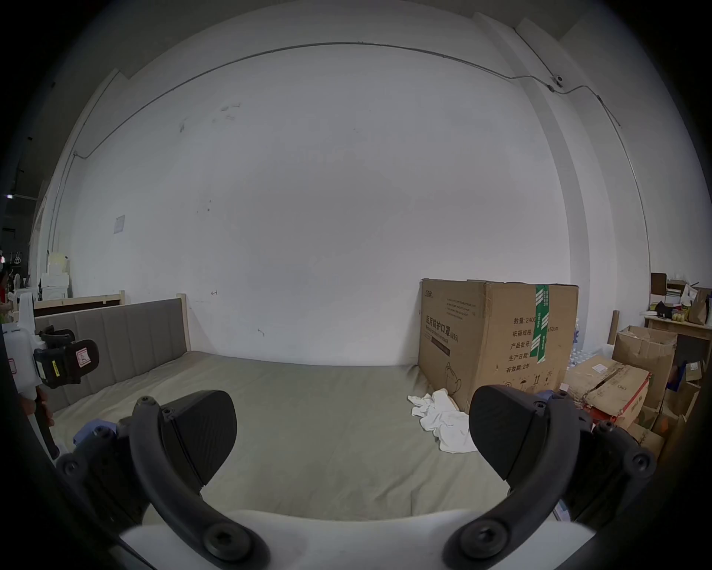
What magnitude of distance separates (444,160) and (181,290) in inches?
76.49

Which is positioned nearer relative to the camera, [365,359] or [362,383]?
[362,383]

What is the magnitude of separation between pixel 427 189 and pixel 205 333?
1671 millimetres

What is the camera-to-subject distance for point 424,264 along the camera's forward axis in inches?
44.91

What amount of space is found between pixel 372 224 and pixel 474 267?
0.666 metres

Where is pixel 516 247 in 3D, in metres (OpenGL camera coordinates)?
(1.071, 0.255, -1.129)

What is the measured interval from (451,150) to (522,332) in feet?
3.880

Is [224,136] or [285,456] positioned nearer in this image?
[285,456]

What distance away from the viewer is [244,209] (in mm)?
1120

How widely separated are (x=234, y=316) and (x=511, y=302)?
1.369 metres

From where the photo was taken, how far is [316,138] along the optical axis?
1104 mm

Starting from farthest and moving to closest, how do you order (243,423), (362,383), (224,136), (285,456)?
(224,136) → (362,383) → (243,423) → (285,456)

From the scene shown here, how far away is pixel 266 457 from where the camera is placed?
1.373 feet

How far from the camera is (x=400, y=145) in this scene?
3.625 ft

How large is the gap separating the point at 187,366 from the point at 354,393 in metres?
0.922

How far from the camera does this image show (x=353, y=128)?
1.101 metres

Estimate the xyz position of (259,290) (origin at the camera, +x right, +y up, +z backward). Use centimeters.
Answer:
(-56.0, -2.9, -114.0)

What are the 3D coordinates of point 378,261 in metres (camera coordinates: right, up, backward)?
(0.120, 0.130, -1.140)

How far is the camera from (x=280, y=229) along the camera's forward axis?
1.128 meters

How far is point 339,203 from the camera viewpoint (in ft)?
3.688

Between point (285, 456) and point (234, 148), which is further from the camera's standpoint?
point (234, 148)

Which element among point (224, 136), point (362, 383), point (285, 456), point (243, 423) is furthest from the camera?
point (224, 136)

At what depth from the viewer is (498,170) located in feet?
3.611
